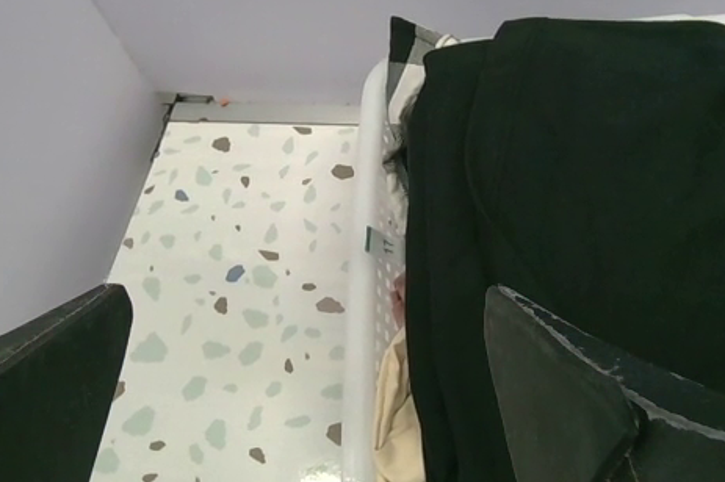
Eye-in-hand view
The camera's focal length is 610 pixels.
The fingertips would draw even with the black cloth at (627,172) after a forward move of 10 cm.
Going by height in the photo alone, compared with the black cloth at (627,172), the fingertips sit lower.
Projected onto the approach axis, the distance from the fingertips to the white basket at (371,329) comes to 8 cm.
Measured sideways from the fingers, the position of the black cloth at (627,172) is 13 cm right.
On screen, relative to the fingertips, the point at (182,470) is lower.
